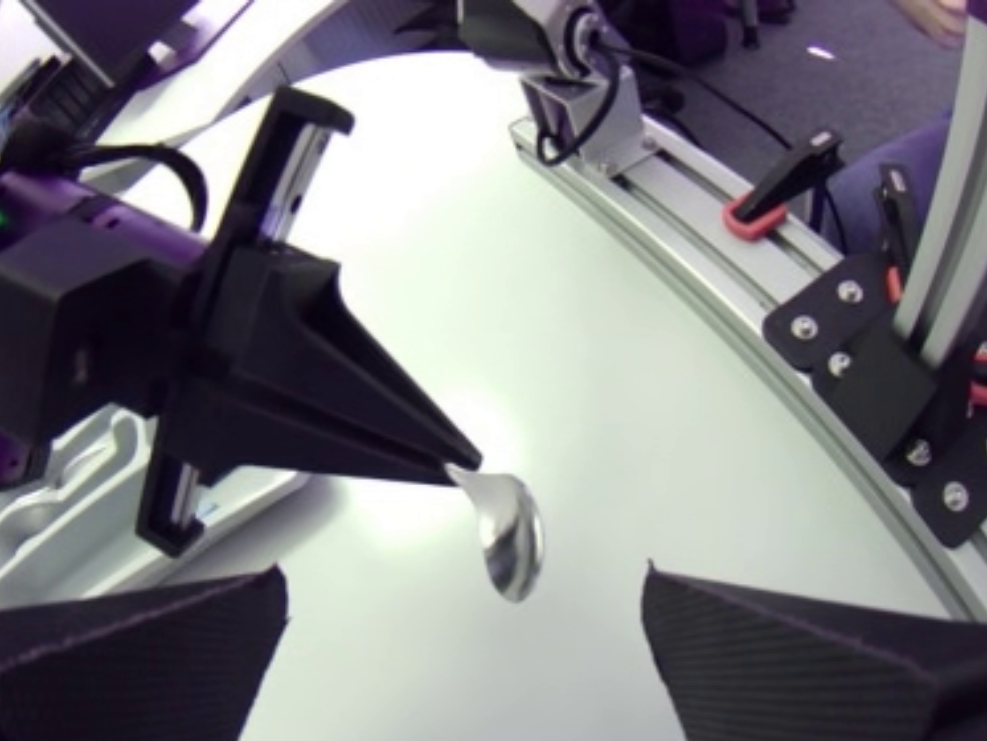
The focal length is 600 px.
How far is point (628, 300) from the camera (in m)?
0.379
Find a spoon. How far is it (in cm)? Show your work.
Position in the image: (509, 538)
Opposite edges: (487, 474), (531, 591)
Apparent size = √((531 - 487)² + (591 - 474)²) = 125 px
Real size ≈ 3.3 cm
Depth = focal length · real size / apparent size = 600 · 3.3 / 125 = 15.8 cm
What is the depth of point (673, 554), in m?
0.300
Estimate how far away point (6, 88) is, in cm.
86.1
